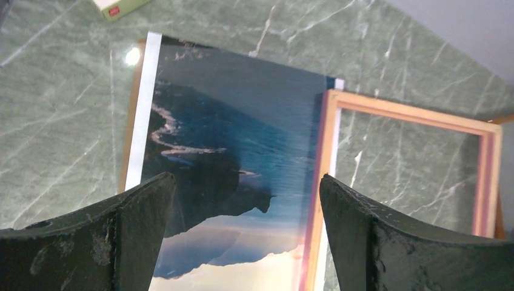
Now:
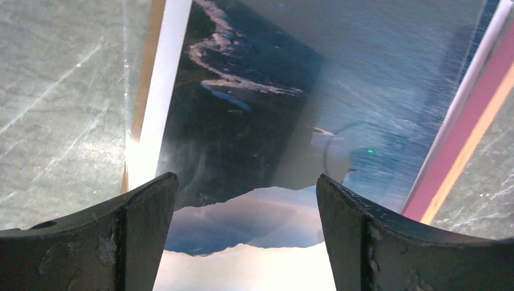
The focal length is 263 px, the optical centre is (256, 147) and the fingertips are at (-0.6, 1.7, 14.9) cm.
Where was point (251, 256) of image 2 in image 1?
[213, 274]
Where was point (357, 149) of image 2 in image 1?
[273, 181]
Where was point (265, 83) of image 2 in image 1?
[201, 147]
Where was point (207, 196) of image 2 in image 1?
[173, 228]
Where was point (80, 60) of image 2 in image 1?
[86, 150]
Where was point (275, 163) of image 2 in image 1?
[218, 198]
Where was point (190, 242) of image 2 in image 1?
[165, 267]
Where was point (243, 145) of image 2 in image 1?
[193, 188]
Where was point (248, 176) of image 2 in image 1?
[200, 209]
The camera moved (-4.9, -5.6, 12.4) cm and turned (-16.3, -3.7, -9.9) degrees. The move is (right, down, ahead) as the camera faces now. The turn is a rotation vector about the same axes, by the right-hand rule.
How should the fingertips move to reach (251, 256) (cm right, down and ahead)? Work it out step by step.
In image 1: (213, 274)
Lens distortion: small
With the camera's turn undone = (213, 274) rotated by (16.3, 3.7, 9.9) degrees = (220, 184)
Shift in y = 184 − 256 = -72 px
Pixels from centre = 184 − 147 = 37 px
Depth = (focal length × move down − pixels from centre × move ahead) / shift = (263 × (-5.6) − 37 × 12.4) / (-72) = (-1472.8 − 458.8) / (-72) = -1931.6 / (-72) = 26.8 cm
Right of the camera ≈ -0.5 cm
Down from the camera ≈ 11.3 cm
From the fingertips = (right, down, depth) − fingertips = (-0.5, 11.3, 26.8) − (-0.6, 1.7, 14.9) = (0.1, 9.6, 11.9) cm
Between the fingers? no
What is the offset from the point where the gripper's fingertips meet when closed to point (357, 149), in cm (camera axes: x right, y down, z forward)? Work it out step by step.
In image 1: (273, 181)
Lens distortion: small
With the camera's turn undone = (273, 181) rotated by (16.3, 3.7, 9.9) degrees = (291, 110)
Shift in x = 291 − 357 = -66 px
Pixels from centre = 291 − 256 = 35 px
Depth = (focal length × move right − pixels from centre × move ahead) / shift = (263 × (-4.9) − 35 × 12.4) / (-66) = (-1288.7 − 434) / (-66) = -1722.7 / (-66) = 26.1 cm
Right of the camera = (x − centre x) × depth / focal length = (357 − 256) × 26.1 / 263 = 10.0 cm
Down from the camera = (y − centre y) × depth / focal length = (149 − 147) × 26.1 / 263 = 0.2 cm
From the fingertips = (right, down, depth) − fingertips = (10.0, 0.2, 26.1) − (-0.6, 1.7, 14.9) = (10.6, -1.5, 11.2) cm
Between the fingers? no
